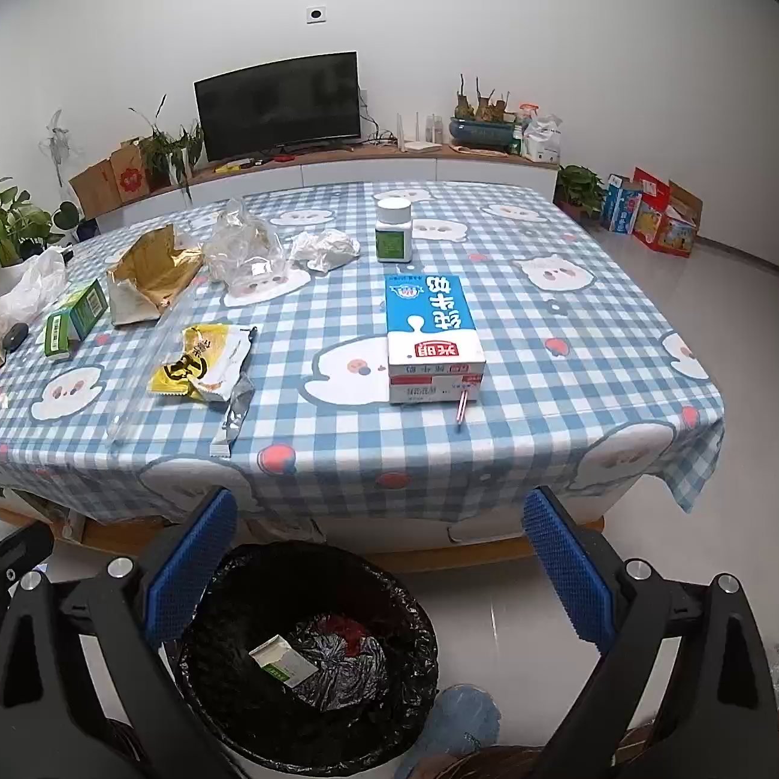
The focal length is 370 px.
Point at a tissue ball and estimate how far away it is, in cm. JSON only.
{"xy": [328, 249], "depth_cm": 38.2}
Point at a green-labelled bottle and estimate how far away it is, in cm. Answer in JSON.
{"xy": [393, 231], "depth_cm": 37.6}
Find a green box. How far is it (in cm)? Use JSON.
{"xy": [76, 318], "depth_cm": 32.5}
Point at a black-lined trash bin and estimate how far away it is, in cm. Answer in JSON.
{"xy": [208, 630], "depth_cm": 33.7}
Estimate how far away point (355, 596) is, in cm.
43.8
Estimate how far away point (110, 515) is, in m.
0.289
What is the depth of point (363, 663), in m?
0.487
